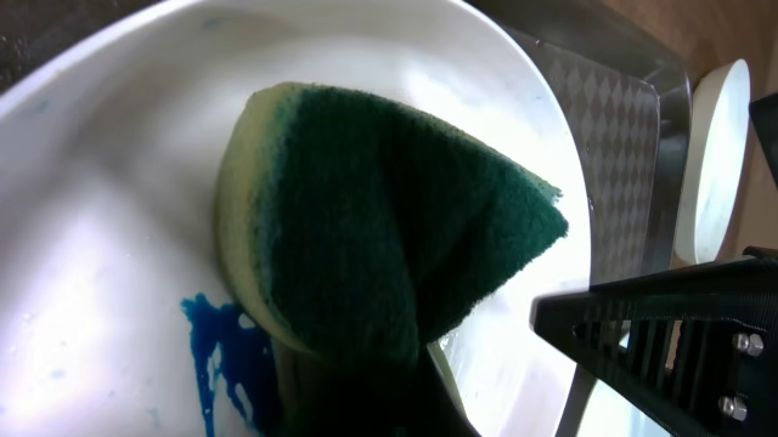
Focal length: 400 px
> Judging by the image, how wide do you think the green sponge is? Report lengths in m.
0.063
